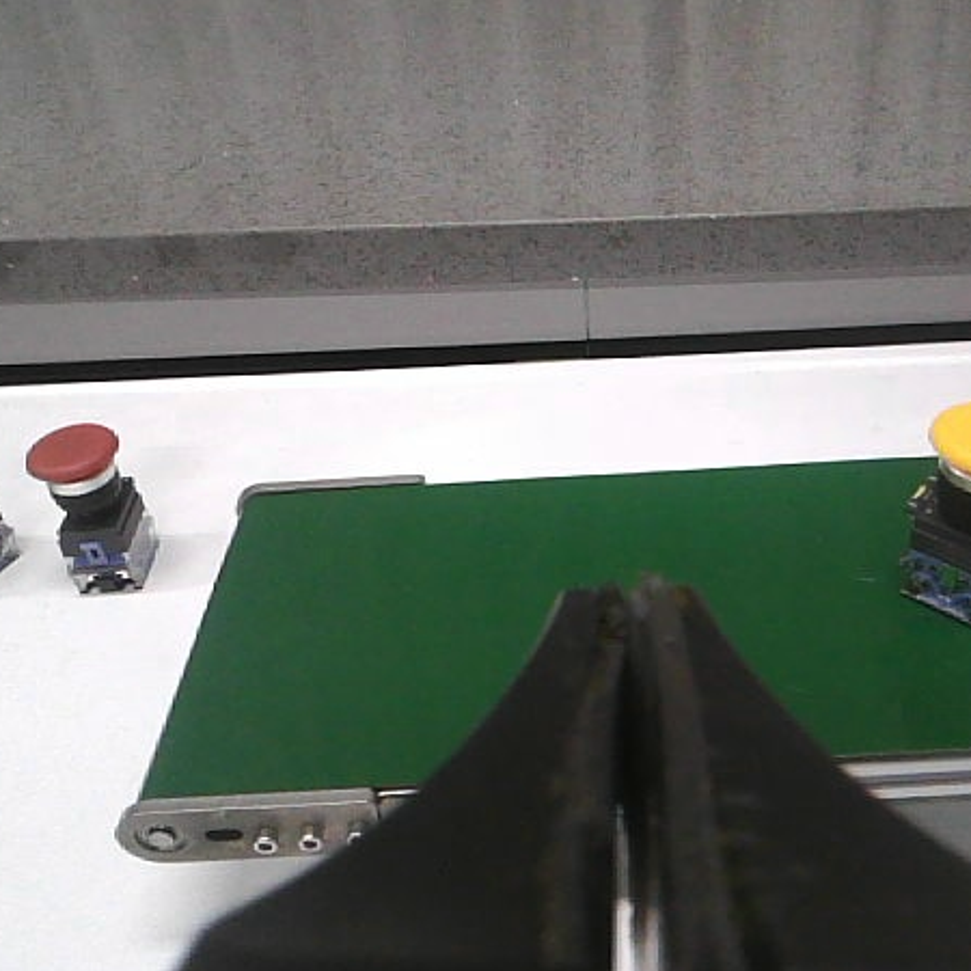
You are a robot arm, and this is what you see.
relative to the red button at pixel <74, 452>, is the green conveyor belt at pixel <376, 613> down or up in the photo down
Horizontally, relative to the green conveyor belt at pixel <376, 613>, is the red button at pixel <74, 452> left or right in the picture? left
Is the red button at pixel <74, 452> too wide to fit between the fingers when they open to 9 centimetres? no
